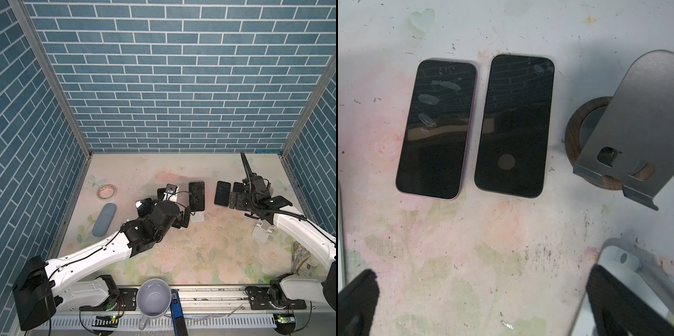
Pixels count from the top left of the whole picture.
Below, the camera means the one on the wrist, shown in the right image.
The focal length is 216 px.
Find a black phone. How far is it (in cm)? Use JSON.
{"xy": [514, 127], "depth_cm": 23.4}
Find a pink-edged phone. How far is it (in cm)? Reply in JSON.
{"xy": [436, 131], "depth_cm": 23.9}
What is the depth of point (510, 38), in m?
0.265
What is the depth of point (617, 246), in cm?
21.1
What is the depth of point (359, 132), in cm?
25.5
